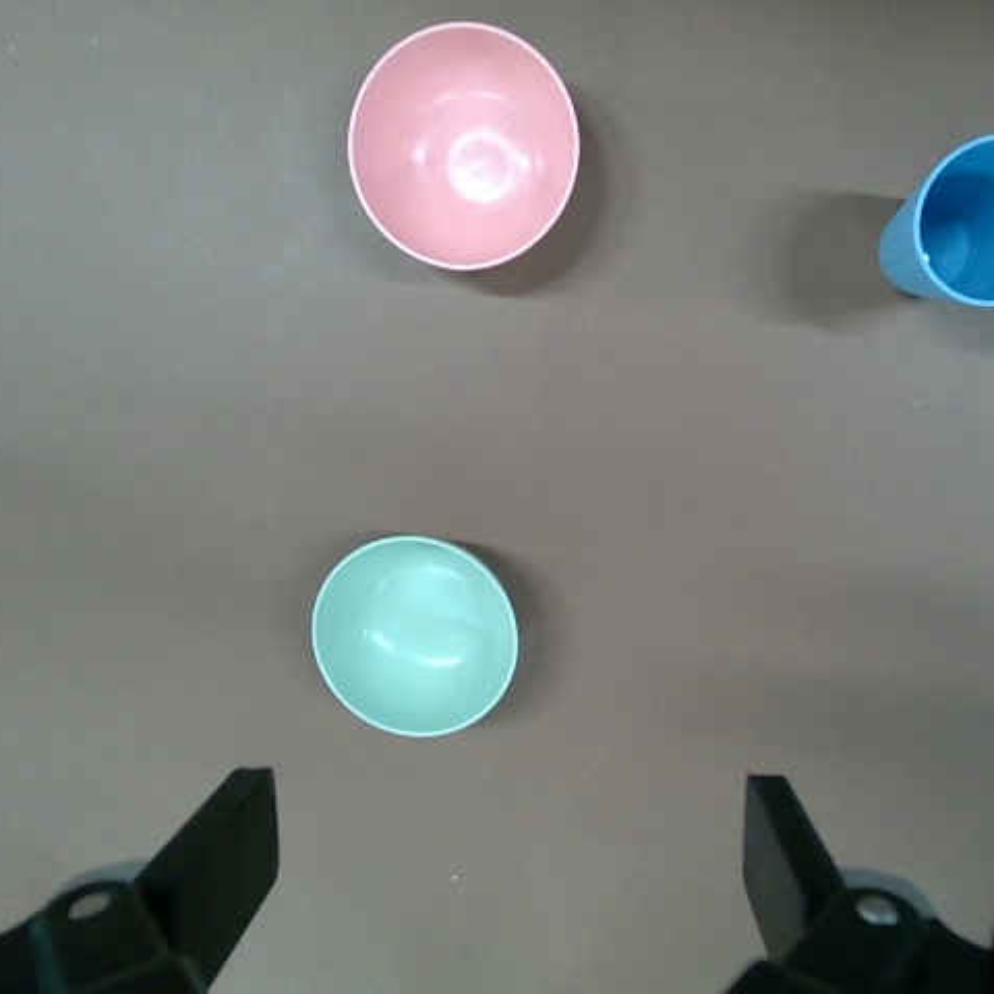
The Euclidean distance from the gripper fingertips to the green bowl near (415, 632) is 41cm.
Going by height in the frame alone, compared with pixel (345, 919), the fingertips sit higher.
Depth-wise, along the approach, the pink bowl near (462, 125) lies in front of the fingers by 37cm.
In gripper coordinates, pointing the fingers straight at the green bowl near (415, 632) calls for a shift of 9cm left and 8cm down.
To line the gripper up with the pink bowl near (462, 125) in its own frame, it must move 25cm up.
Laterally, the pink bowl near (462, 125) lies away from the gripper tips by 5cm left.
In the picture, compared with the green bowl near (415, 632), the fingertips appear lower.
